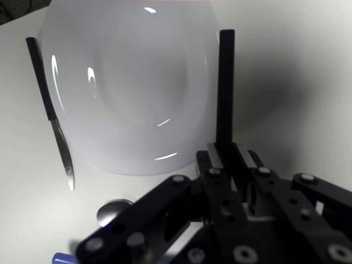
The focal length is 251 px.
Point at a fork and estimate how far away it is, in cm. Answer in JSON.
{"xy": [225, 88], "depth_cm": 16.3}
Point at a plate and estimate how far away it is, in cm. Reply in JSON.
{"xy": [136, 84], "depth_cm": 28.8}
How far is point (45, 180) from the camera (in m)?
0.402
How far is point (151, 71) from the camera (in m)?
0.276
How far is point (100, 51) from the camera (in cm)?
29.6
